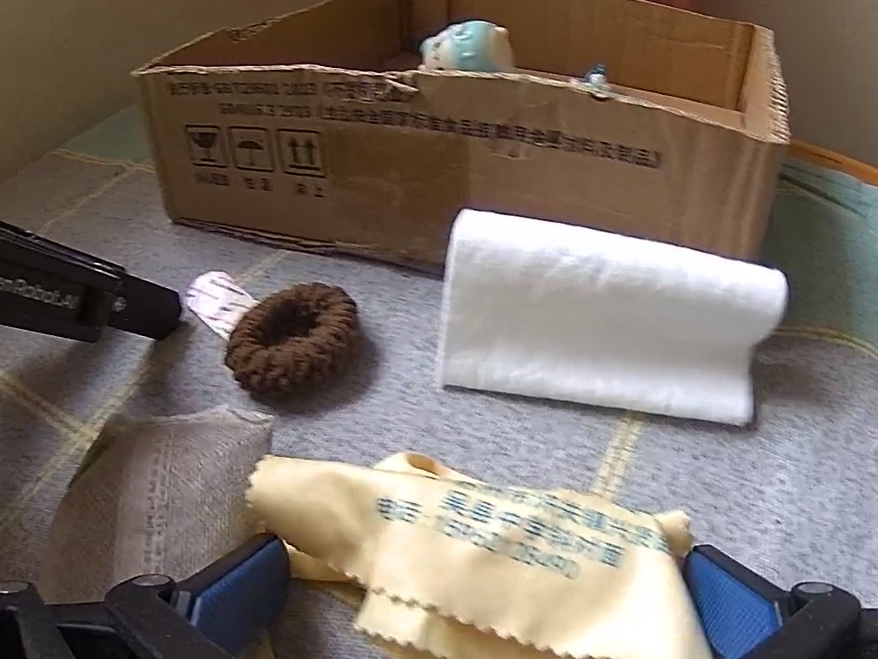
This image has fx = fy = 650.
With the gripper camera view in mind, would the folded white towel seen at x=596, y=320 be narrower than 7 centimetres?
yep
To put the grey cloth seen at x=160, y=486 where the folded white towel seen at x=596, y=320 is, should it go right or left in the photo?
right
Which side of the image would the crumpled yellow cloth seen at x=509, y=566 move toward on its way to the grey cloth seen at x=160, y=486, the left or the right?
left
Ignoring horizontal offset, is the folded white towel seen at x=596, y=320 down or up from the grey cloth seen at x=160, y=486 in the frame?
up
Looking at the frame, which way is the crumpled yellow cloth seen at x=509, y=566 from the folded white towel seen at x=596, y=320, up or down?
down
